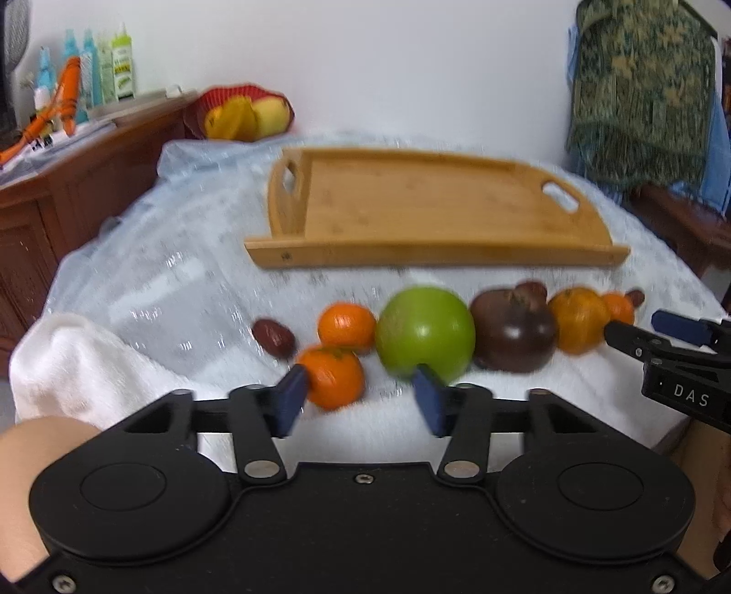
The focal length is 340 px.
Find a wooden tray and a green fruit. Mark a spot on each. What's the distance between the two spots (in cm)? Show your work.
Wooden tray: at (356, 207), depth ≈ 33.8 cm
Green fruit: at (425, 324), depth ≈ 17.0 cm
Gap in the image plane ≈ 10.7 cm
Depth gap = 33.8 − 17.0 = 16.8 cm
Straight-line distance = √(gap in the image plane² + depth gap²) = √(10.7² + 16.8²) = 19.9 cm
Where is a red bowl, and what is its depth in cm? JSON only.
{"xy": [217, 95], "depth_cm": 57.7}
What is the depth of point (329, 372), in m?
0.163
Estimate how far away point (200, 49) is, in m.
0.578
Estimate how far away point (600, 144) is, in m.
0.594
